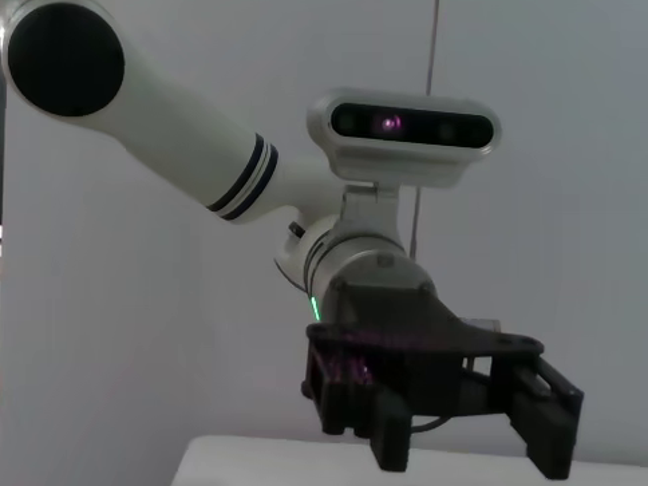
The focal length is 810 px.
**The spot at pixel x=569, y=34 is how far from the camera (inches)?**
Its depth is about 28.9 in.

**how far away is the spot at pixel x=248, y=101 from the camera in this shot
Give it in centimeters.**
72.9 cm, roughly.

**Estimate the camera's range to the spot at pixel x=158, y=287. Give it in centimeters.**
74.1 cm.

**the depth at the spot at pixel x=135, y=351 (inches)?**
Estimated at 29.4 in.

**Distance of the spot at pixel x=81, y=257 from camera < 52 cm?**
No

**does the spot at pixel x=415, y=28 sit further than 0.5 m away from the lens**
Yes

